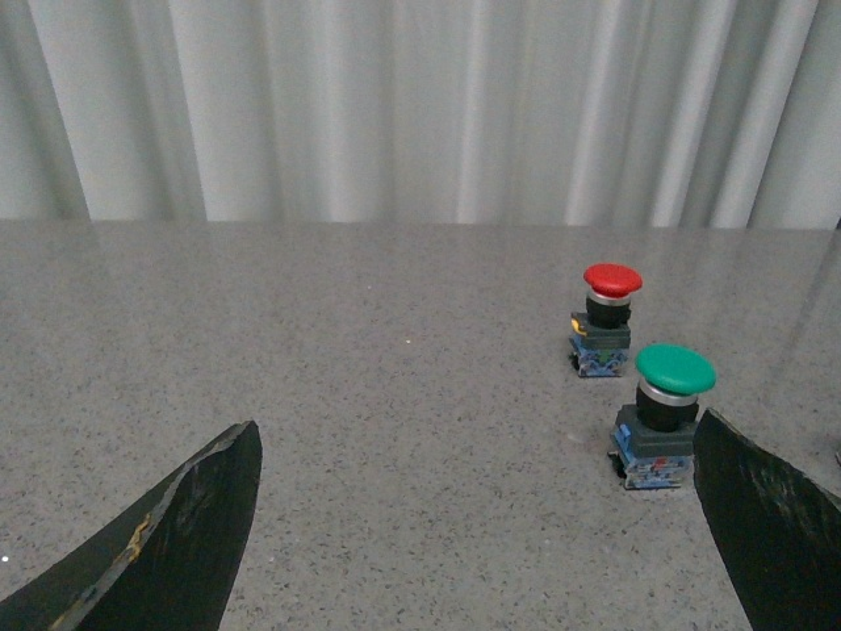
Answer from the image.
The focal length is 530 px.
Q: By how much, and which way, is the green-capped button at column 673, row 368 off to the side of the gripper?
A: The left/right gap between the gripper fingers and the green-capped button at column 673, row 368 measures 4.6 inches right.
Q: Question for the scene: gripper goes 2 inches ahead in its facing direction — is the green-capped button at column 673, row 368 still beyond it?
A: yes
